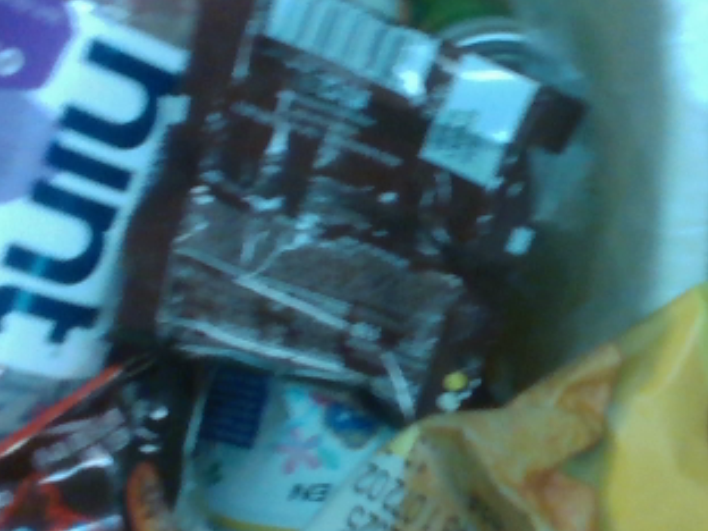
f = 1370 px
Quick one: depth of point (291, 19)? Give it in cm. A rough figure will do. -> Point (291, 19) sits about 31 cm away.
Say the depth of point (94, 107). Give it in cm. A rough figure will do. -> Estimated at 30 cm.
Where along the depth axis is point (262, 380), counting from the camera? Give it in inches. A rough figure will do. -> That's 13 in.
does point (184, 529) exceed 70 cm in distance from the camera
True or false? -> False.
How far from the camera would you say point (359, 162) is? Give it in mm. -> About 312 mm from the camera.
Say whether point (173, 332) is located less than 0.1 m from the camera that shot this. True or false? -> False.
